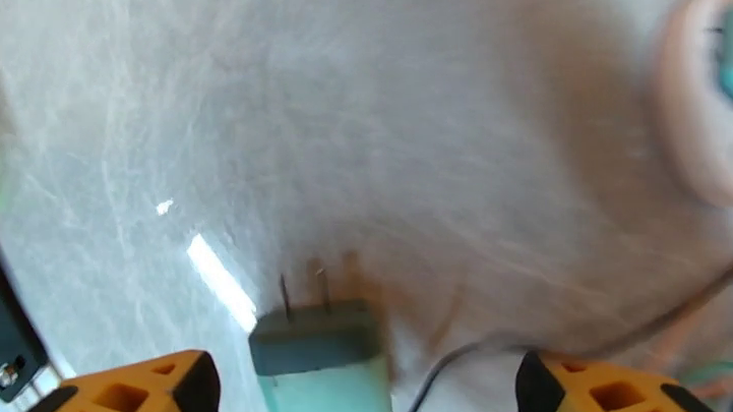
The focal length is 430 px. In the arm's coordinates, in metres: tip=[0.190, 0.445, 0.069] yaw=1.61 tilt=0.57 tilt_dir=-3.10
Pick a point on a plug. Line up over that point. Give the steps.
Plug: pixel (320, 367)
Going straight down, the gripper lands at: (375, 305)
Offset right in the picture ≈ -0.018 m
Offset up in the picture ≈ -0.019 m
Picture right, in the arm's axes = (cos(yaw), sin(yaw)) = (cos(1.61), sin(1.61)) = (-0.039, 0.999)
Picture up, in the arm's axes = (-sin(yaw), cos(yaw)) = (-0.999, -0.039)
Move = offset right × picture right + offset up × picture up = -0.018 × (-0.039, 0.999) + (-0.019) × (-0.999, -0.039) = (0.020, -0.017) m
Goal = tip + move = (0.190, 0.445) + (0.020, -0.017) = (0.210, 0.428) m
Distance to move = √(0.020² + (-0.017)²) = 0.026 m
Lined up already (within 0.02 m)? 0.026 ≥ 0.02, so no
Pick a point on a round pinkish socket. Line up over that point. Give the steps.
Round pinkish socket: pixel (700, 112)
Going straight down, the gripper lands at: (375, 305)
Offset right in the picture ≈ 0.124 m
Offset up in the picture ≈ 0.064 m
Picture right, in the arm's axes = (cos(yaw), sin(yaw)) = (cos(1.61), sin(1.61)) = (-0.039, 0.999)
Picture up, in the arm's axes = (-sin(yaw), cos(yaw)) = (-0.999, -0.039)
Move = offset right × picture right + offset up × picture up = 0.124 × (-0.039, 0.999) + 0.064 × (-0.999, -0.039) = (-0.069, 0.121) m
Goal = tip + move = (0.190, 0.445) + (-0.069, 0.121) = (0.121, 0.566) m
Distance to move = √((-0.069)² + 0.121²) = 0.139 m
Lined up already (within 0.02 m)? 0.139 ≥ 0.02, so no
